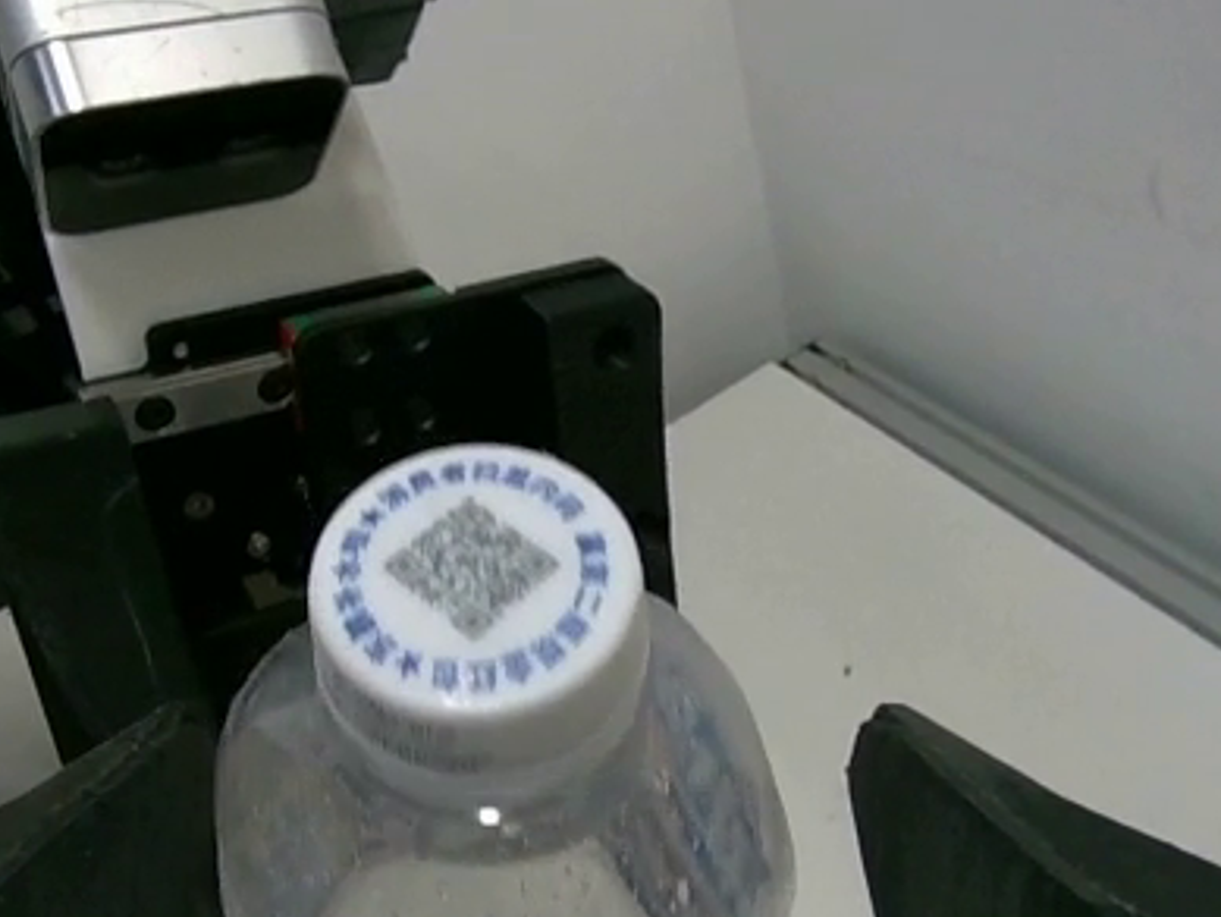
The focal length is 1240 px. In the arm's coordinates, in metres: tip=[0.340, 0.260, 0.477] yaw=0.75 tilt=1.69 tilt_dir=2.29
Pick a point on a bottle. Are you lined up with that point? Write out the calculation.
Bottle: pixel (510, 843)
Where the gripper would land if lowered straight down: (533, 731)
Error right in the picture ~ 0.002 m
Error up in the picture ~ -0.027 m
Picture right, in the arm's axes = (cos(yaw), sin(yaw)) = (cos(0.75), sin(0.75)) = (0.732, 0.682)
Picture up, in the arm's axes = (-sin(yaw), cos(yaw)) = (-0.682, 0.732)
Move = error right * picture right + error up * picture up = 0.002 * (0.732, 0.682) + (-0.027) * (-0.682, 0.732) = (0.020, -0.018) m
Target = tip + move = (0.340, 0.260) + (0.020, -0.018) = (0.360, 0.242) m
Distance to move = sqrt(0.020**2 + (-0.018)**2) = 0.027 m
Lined up (within 0.02 m)? 0.027 >= 0.02, so no
